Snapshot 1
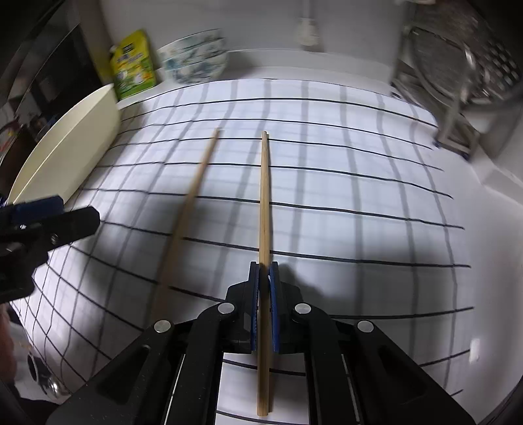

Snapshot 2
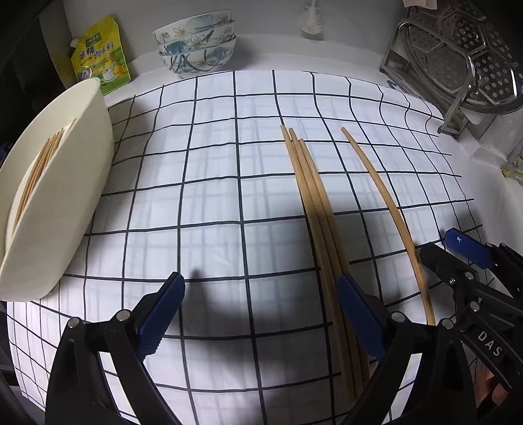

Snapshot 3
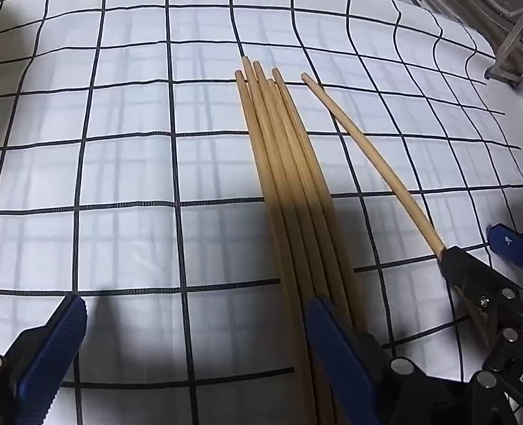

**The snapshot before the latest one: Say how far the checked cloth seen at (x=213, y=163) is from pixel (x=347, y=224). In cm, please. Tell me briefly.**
Roughly 12.1 centimetres in a straight line.

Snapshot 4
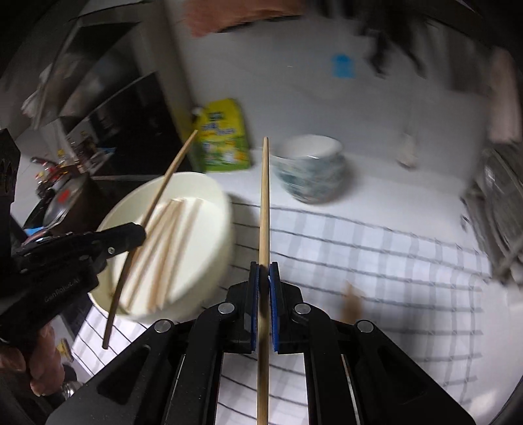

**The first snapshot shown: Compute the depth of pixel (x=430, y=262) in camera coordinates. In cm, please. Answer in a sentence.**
Pixel (x=430, y=262) sits about 11.5 centimetres away.

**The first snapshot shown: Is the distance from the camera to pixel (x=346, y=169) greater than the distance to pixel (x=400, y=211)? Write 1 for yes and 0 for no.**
1

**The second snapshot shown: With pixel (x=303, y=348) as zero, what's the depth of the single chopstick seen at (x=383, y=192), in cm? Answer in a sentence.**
The single chopstick seen at (x=383, y=192) is 5.0 centimetres farther back.

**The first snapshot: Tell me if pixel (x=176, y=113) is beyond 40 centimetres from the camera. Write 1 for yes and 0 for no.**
0

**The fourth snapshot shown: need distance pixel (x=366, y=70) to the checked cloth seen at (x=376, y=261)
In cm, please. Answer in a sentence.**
That's roughly 32.3 centimetres.

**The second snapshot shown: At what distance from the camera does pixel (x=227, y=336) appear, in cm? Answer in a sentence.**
The depth is 10.9 centimetres.

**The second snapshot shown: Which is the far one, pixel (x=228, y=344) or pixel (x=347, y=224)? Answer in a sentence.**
Pixel (x=347, y=224) is the farther one.

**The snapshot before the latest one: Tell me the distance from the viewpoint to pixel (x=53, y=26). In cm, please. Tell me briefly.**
Looks like 17.1 centimetres.

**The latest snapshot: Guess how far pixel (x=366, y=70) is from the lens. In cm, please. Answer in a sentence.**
I'd say 23.9 centimetres.

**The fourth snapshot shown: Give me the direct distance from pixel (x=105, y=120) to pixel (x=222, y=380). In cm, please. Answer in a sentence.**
They're about 73.5 centimetres apart.

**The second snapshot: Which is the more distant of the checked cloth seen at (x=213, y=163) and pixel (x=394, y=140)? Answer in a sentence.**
Pixel (x=394, y=140) is the more distant one.

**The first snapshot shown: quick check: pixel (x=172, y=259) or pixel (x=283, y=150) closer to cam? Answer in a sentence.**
Pixel (x=172, y=259) is nearer the lens.

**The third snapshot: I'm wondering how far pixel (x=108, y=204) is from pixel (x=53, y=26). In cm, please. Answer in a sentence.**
The distance is about 15.3 centimetres.

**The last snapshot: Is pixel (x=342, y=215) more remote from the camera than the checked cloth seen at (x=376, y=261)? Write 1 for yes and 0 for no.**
1

